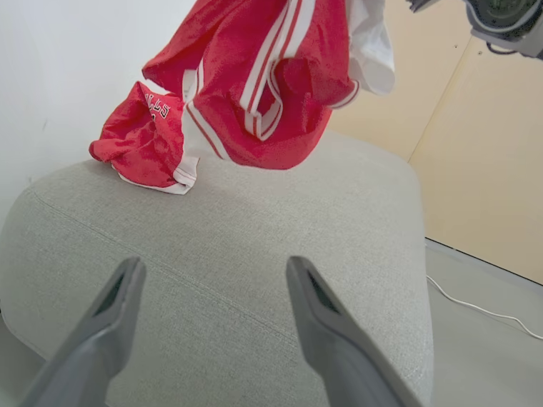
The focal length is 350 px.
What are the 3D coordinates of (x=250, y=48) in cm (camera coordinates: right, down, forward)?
(-1.9, -12.8, 30.3)

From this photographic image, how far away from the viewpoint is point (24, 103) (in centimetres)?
48.7

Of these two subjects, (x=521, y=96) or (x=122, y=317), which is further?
(x=521, y=96)

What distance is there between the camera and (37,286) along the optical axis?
0.37 m

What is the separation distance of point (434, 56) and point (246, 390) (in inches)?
57.98

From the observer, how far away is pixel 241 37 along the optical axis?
303mm

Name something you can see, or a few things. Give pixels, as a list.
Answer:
- held clothing (271, 60)

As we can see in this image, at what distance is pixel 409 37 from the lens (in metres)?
1.46

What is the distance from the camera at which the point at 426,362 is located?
1.218 ft

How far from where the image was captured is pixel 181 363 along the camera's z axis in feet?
1.08

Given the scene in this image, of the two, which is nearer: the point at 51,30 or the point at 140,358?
the point at 140,358

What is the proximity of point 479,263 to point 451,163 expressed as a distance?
434mm

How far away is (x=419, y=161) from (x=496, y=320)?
2.162 ft

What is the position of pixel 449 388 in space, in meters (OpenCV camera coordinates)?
(0.401, 0.419, 0.820)

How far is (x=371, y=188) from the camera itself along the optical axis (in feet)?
2.22

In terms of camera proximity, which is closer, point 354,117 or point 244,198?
point 244,198

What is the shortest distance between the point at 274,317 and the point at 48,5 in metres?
0.53

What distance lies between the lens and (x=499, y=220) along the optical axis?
4.916 ft
